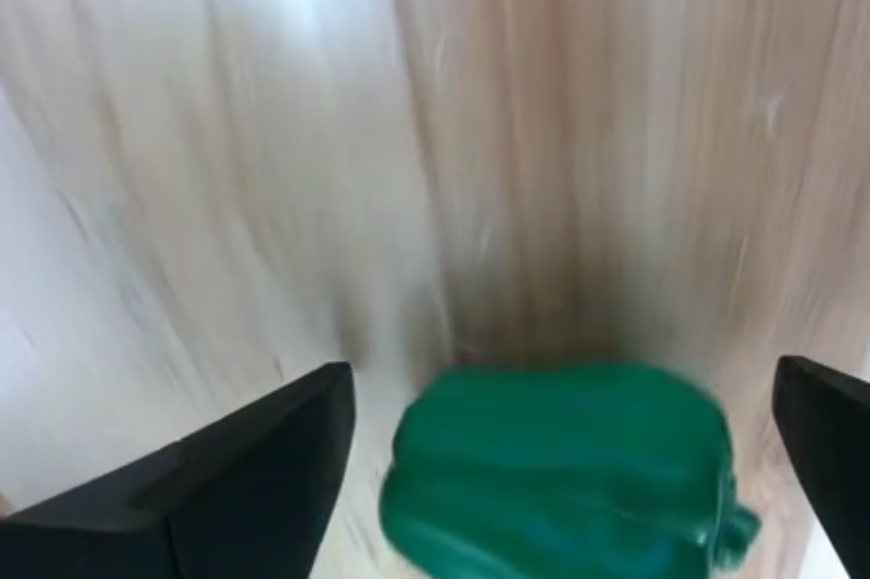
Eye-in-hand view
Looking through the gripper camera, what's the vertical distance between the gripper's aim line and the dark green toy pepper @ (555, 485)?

Down: 4 millimetres

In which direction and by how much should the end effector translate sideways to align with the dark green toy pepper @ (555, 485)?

Left: 3 millimetres

